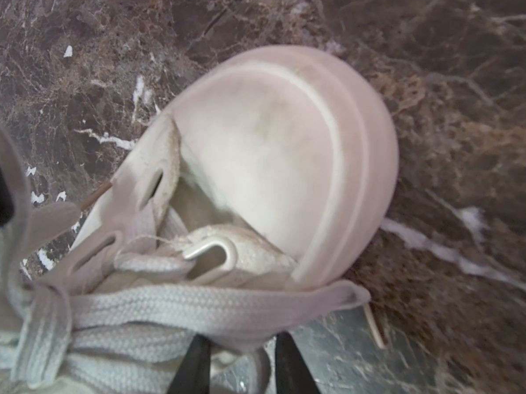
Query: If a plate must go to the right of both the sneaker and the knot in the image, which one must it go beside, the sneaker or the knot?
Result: The sneaker
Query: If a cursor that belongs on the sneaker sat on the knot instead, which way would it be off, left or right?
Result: Left
